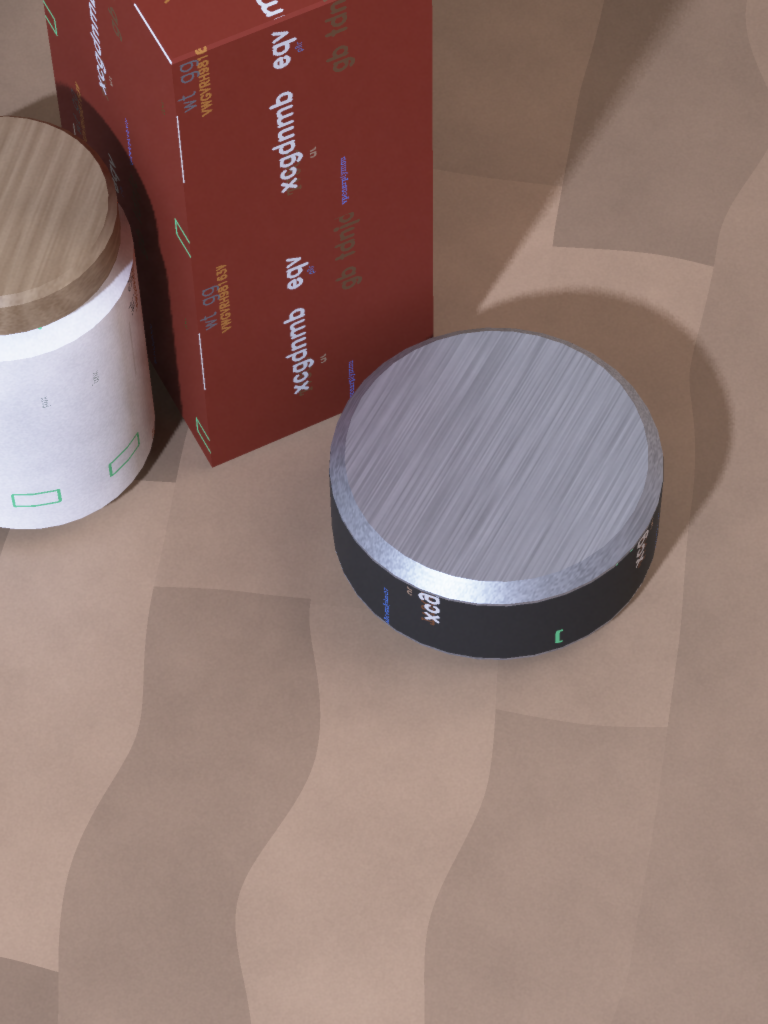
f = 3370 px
- Before I do anything, I need to know how wide the can is.
a: 3.9cm b: 8.4cm c: 1.8cm
- b
- If I'm looking through this camera, how far away is the can?
a: 84.8cm b: 45.9cm
- a
